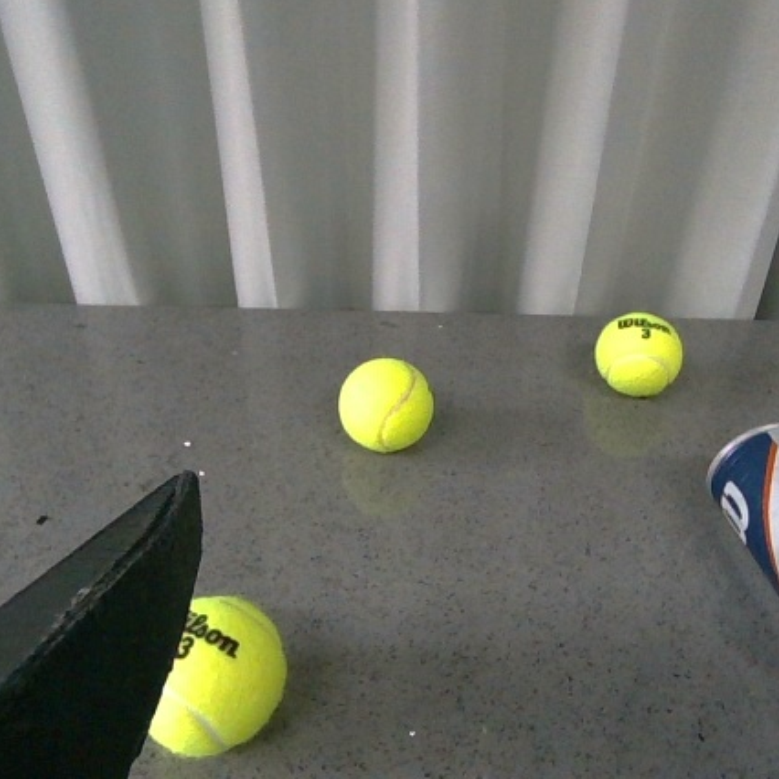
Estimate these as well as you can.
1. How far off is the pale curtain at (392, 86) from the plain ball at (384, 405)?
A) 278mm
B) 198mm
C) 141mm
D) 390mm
A) 278mm
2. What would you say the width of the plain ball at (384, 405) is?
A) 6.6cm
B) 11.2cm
A) 6.6cm
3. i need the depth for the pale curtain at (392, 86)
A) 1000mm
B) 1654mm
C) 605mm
C) 605mm
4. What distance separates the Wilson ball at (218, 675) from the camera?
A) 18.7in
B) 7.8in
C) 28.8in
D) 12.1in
D) 12.1in
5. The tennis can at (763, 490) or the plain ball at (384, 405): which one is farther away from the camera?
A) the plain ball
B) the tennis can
A) the plain ball
